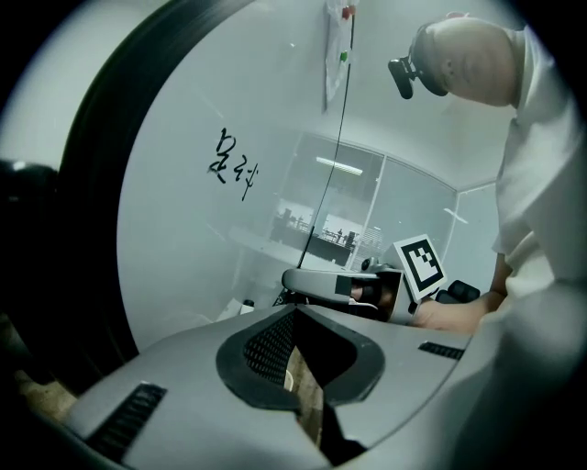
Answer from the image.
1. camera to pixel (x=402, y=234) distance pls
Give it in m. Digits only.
1.53
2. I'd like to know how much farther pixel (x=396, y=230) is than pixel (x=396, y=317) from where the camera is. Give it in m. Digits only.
1.45
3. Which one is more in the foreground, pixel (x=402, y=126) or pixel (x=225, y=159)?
pixel (x=225, y=159)
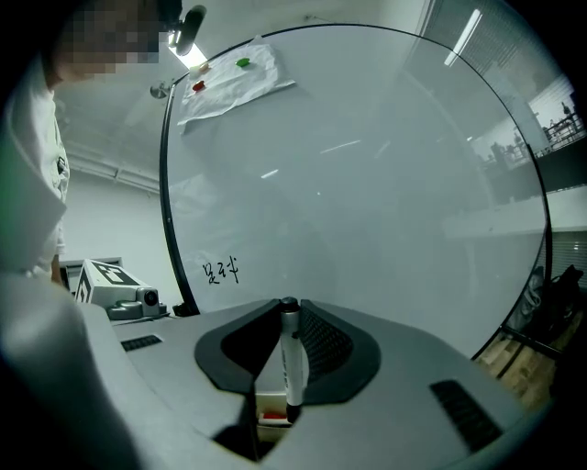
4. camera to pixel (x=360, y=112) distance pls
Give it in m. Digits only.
0.13
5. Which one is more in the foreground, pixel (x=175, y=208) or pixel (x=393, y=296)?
pixel (x=393, y=296)
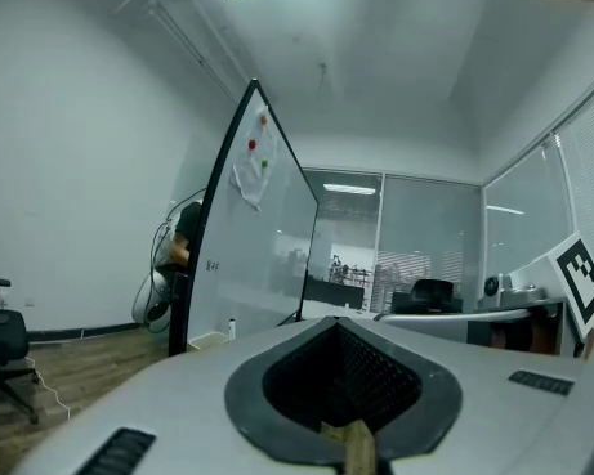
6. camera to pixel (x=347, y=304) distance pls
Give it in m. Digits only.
2.03
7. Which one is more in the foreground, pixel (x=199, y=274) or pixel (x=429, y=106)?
pixel (x=199, y=274)
